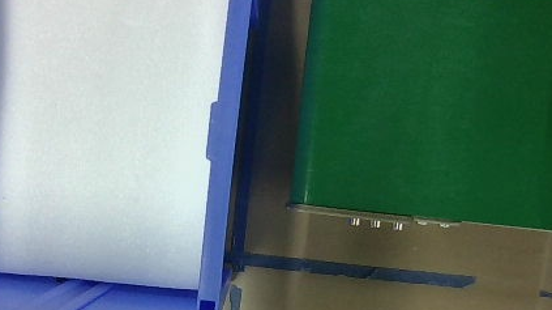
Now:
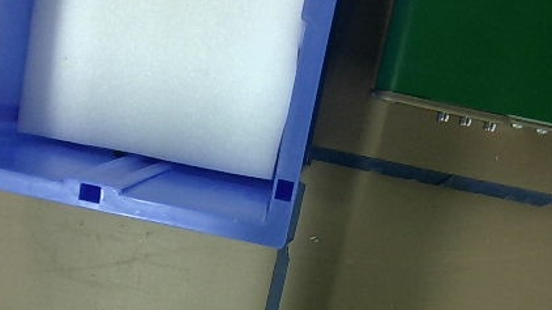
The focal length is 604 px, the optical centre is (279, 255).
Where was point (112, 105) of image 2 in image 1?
[51, 236]
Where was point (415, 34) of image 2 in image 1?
[318, 153]
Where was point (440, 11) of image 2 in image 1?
[338, 131]
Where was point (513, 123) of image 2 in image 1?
[418, 221]
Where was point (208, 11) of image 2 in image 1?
[133, 144]
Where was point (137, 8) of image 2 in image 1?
[68, 148]
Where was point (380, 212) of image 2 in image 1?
[314, 308]
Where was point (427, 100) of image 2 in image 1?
[336, 209]
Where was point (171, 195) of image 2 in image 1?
out of view
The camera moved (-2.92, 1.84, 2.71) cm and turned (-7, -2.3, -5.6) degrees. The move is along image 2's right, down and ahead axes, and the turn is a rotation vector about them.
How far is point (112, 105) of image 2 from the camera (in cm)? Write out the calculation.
Same point in image 1: (51, 236)
Lens distortion: small
With the camera's turn undone = (51, 236) rotated by (7, 2.3, 5.6) degrees = (82, 141)
Disparity in y = 141 - 105 = 36 px
Pixels from centre = 141 - 255 = -114 px
Depth = (focal length * move down - pixels from centre * move ahead) / disparity = (604 * 1.84 - (-114) * 2.71) / 36 = (1111.36 - (-308.94)) / 36 = 1420.3 / 36 = 39.5 cm
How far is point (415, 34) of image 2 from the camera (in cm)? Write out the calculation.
Same point in image 1: (318, 153)
Lens distortion: small
With the camera's turn undone = (318, 153) rotated by (7, 2.3, 5.6) degrees = (358, 80)
Disparity in x = 358 - 415 = -57 px
Pixels from centre = 358 - 279 = 79 px
Depth = (focal length * move right - pixels from centre * move ahead) / disparity = (604 * (-2.92) - 79 * 2.71) / (-57) = (-1763.68 - 214.09) / (-57) = -1977.77 / (-57) = 34.7 cm
